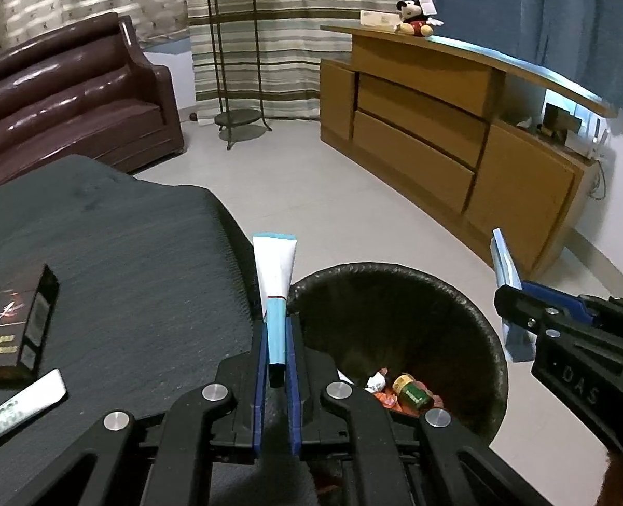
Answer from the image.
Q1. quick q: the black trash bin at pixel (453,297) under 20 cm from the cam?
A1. No.

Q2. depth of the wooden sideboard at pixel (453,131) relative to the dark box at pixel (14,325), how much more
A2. 82.0 cm.

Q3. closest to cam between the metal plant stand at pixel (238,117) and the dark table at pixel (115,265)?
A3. The dark table.

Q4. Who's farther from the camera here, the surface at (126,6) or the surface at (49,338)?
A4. The surface at (126,6).

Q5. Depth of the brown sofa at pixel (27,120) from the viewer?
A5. 113.9 cm.

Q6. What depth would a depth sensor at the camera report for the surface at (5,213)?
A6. 27.6 cm.

